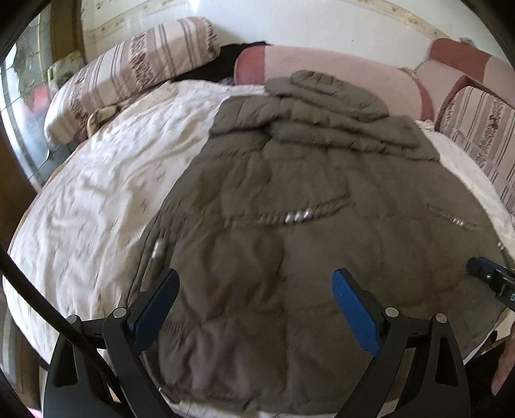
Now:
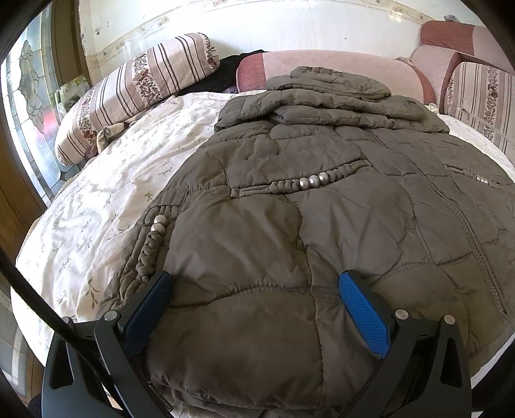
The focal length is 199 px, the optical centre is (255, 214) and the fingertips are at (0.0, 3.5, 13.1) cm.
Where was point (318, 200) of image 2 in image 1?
[301, 236]
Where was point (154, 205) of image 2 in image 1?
[153, 227]
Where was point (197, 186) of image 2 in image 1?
[194, 213]
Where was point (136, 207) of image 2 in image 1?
[134, 220]
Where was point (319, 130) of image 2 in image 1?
[311, 154]
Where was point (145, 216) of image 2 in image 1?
[146, 239]
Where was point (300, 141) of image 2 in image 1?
[292, 167]
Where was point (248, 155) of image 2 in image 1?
[242, 180]
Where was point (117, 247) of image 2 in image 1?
[122, 266]
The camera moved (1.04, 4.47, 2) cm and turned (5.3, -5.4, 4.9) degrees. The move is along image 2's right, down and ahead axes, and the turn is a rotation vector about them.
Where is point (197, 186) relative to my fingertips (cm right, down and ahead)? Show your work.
Same point in image 1: (194, 213)
Lens distortion: small
With the camera's turn undone = (194, 213) rotated by (-5.3, 5.4, -4.9) degrees = (215, 236)
Disparity in y = 236 - 186 = 50 px
Pixels from centre = 236 - 214 = 22 px
Depth = (focal length * move down - pixels from centre * move ahead) / disparity = (199 * 4.47 - 22 * 2) / 50 = (889.53 - 44) / 50 = 845.53 / 50 = 16.9 cm
Right of the camera: about -5.1 cm
Down from the camera: about -2.5 cm
From the fingertips = (right, down, depth) - fingertips = (-5.1, -2.5, 16.9) - (0.0, 3.5, 13.1) = (-5.1, -6.0, 3.8) cm
Would closing now pinch that exact spot? no
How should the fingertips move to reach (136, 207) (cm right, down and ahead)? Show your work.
Same point in image 1: (134, 220)
Lens distortion: too large to triangulate
Estimated depth: about 19.5 cm
Right of the camera: about -13.4 cm
Down from the camera: about -0.9 cm
From the fingertips = (right, down, depth) - fingertips = (-13.4, -0.9, 19.5) - (0.0, 3.5, 13.1) = (-13.4, -4.4, 6.4) cm
Would closing now pinch that exact spot? no
